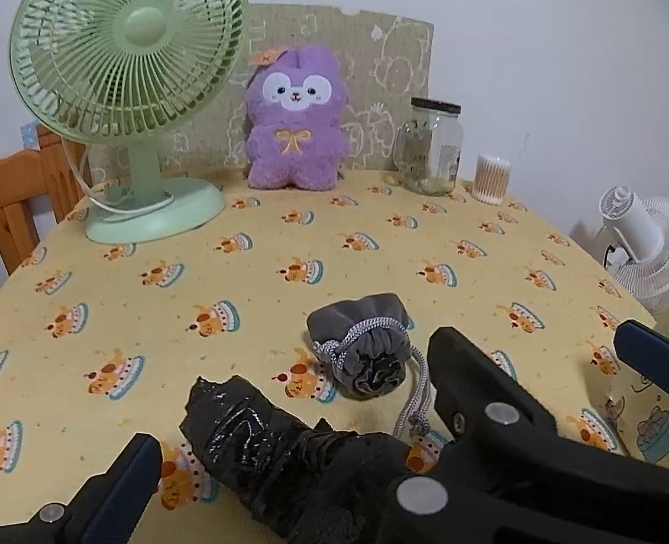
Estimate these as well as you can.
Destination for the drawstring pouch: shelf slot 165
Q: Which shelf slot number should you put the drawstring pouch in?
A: The drawstring pouch should go in shelf slot 165.
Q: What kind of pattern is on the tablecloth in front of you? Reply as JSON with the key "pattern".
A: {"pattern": "repeated cartoon figures"}
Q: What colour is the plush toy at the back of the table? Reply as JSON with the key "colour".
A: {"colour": "purple"}
Q: is the camera less than 510 millimetres away from the yellow cake-print tablecloth at 187,279
(Y/N)
A: Y
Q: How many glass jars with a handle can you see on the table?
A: Just one jar
